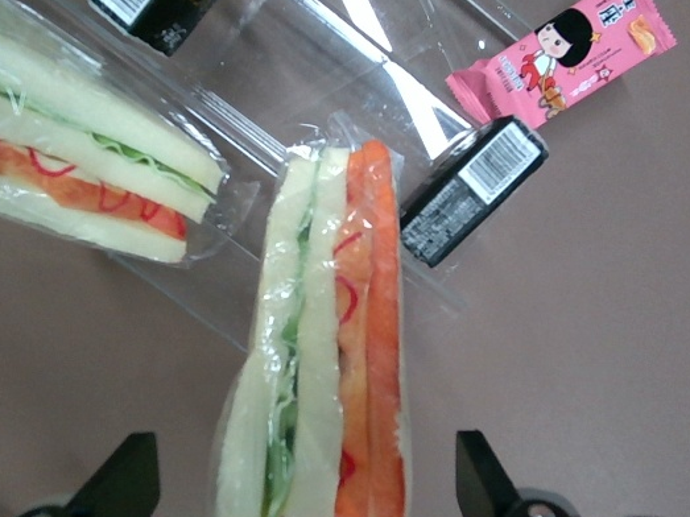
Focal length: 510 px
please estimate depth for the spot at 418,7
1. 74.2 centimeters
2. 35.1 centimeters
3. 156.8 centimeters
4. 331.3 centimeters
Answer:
2
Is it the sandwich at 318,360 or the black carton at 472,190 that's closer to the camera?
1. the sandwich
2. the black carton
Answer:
1
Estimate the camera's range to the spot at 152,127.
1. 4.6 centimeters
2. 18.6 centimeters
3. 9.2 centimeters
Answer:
2
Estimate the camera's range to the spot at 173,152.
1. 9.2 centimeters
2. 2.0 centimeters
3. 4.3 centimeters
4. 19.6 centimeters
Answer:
4
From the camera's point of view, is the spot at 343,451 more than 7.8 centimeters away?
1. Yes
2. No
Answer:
1
